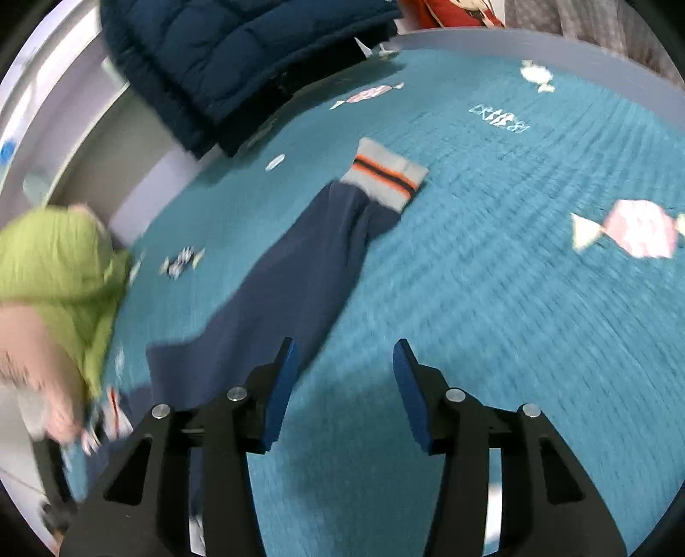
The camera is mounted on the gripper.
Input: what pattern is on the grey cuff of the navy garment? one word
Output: stripes
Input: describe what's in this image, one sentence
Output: A two-fingered black gripper with blue pads is over a teal fabric surface with candy prints, with a dark navy garment lying on it and more clothing around the edges.
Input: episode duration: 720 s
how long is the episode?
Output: 720 s
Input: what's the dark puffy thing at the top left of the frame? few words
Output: a navy quilted jacket or similar padded item
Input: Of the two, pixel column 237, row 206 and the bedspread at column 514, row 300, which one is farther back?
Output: Pixel column 237, row 206 is further.
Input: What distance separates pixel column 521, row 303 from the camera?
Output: About 15.0 cm.
